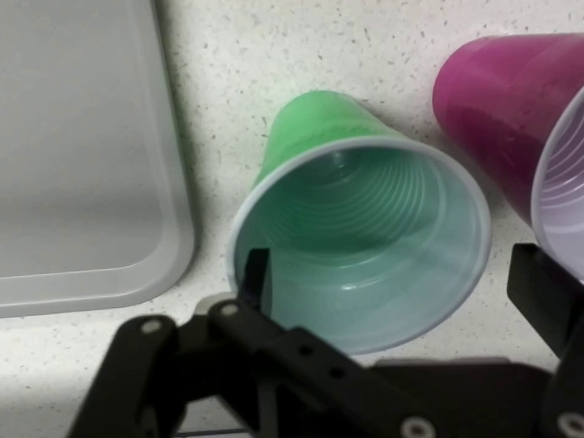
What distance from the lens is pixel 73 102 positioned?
0.760ft

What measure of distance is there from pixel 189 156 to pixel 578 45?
191 millimetres

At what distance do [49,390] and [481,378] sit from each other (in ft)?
1.148

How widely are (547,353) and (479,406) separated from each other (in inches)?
13.53

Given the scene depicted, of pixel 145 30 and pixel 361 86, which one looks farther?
pixel 361 86

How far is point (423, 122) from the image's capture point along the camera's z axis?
0.253 metres

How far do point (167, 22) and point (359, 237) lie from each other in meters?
0.141

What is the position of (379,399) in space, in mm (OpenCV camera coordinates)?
(15, 31, 76)

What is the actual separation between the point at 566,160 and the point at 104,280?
26.7 centimetres

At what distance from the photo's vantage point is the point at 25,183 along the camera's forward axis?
253 mm

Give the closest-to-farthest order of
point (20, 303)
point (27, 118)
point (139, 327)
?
1. point (139, 327)
2. point (27, 118)
3. point (20, 303)

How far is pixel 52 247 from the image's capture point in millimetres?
275

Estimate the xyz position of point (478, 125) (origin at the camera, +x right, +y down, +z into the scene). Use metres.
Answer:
(0.074, -0.037, 0.174)

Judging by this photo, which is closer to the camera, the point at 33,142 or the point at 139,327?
the point at 139,327

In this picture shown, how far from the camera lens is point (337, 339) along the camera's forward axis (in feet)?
0.599

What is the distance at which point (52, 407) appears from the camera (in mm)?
352

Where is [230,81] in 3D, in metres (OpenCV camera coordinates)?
(-0.032, -0.073, 0.234)

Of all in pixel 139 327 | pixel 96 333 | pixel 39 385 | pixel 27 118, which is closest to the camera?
pixel 139 327

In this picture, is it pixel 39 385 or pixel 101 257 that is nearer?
pixel 101 257

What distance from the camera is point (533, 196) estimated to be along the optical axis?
13.1cm

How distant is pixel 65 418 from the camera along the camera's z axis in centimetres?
35.9

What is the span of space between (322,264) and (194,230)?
9.0 cm

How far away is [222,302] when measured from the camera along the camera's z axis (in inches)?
4.57
